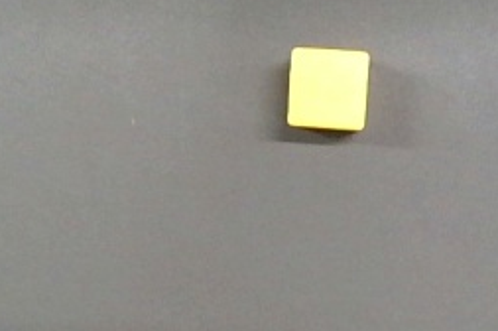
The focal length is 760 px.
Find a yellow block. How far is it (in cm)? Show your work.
Pixel: (325, 75)
Opposite edges: (325, 128), (330, 49)
Apparent size = sqrt((330 - 325)^2 + (128 - 49)^2) = 79 px
True size ≈ 5.0 cm
Distance from the camera = focal length * true size / apparent size = 760 * 5.0 / 79 = 48.1 cm
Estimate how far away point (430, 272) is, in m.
0.555
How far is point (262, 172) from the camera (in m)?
0.551
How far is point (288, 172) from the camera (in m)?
0.550
